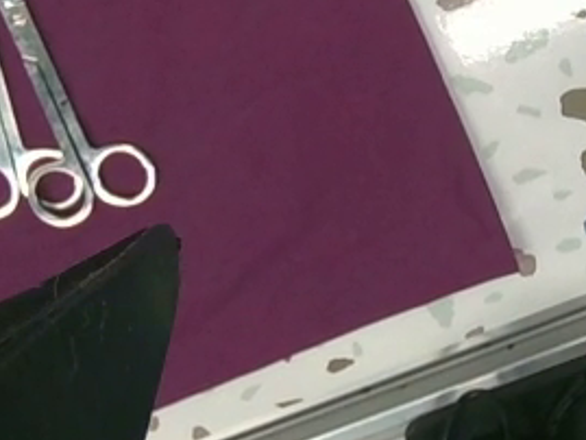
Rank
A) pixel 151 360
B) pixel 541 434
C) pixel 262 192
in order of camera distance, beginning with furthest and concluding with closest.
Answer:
pixel 541 434 → pixel 262 192 → pixel 151 360

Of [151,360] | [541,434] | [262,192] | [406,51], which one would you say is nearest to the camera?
[151,360]

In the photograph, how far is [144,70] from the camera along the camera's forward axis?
363 mm

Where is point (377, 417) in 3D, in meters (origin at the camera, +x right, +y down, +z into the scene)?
(0.043, 0.097, 0.432)

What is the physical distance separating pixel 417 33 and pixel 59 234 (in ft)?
0.59

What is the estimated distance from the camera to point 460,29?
1.143 ft

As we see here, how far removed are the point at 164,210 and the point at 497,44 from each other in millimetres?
162

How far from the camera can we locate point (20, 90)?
0.37 m

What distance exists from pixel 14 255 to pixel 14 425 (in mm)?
319

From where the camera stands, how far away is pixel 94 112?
373mm

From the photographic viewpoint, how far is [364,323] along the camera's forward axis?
40.7 centimetres

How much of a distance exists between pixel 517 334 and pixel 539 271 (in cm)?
3.6

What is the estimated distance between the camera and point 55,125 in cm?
37.6

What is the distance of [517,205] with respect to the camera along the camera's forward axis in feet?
1.25

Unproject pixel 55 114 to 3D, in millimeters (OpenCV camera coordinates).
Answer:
(-97, -45, 374)

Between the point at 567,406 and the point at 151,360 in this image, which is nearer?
the point at 151,360

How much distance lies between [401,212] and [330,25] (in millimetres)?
90

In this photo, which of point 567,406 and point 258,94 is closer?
point 258,94

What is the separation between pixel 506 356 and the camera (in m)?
0.41

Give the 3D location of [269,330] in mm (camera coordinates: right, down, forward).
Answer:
(-10, 51, 412)

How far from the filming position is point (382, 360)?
0.42 meters

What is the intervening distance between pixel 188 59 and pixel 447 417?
0.21m
